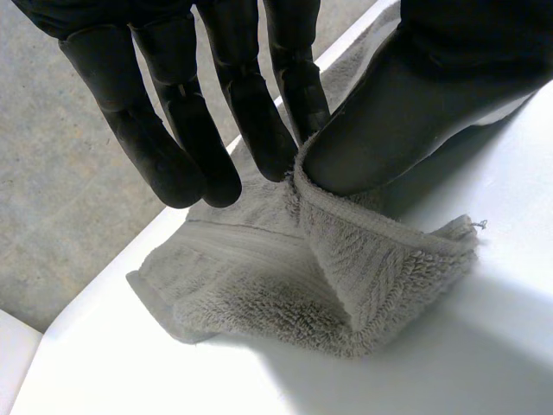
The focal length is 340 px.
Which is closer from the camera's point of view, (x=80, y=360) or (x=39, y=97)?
(x=80, y=360)

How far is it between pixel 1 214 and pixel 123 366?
41.0 centimetres

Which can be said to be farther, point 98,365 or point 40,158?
point 40,158

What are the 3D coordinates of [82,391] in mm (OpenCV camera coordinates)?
(-184, 171, 318)

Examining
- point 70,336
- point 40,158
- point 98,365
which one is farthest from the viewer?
point 40,158

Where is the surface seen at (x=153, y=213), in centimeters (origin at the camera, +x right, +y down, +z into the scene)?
(-23.2, 0.7, 63.5)

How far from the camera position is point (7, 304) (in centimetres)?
56.1

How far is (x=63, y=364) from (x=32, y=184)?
1.007 feet

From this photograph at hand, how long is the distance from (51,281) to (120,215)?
0.521ft

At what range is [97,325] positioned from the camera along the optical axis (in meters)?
0.416

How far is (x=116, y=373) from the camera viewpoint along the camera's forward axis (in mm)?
298

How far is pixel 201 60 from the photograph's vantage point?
0.628 m

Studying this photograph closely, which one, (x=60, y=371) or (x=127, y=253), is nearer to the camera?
(x=60, y=371)

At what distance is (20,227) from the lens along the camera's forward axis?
552 millimetres

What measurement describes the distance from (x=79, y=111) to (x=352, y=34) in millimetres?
538

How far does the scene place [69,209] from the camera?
1.894 feet

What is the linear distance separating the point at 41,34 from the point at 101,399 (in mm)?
543

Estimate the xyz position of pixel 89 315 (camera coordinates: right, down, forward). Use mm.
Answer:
(-262, 146, 468)

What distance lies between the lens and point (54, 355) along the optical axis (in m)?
0.444

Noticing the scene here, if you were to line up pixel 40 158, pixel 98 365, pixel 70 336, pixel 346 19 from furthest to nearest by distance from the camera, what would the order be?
pixel 346 19 > pixel 40 158 > pixel 70 336 > pixel 98 365

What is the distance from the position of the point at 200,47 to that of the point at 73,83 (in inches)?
8.86

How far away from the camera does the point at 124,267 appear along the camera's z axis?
1.719 ft

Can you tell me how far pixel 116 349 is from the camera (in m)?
0.334
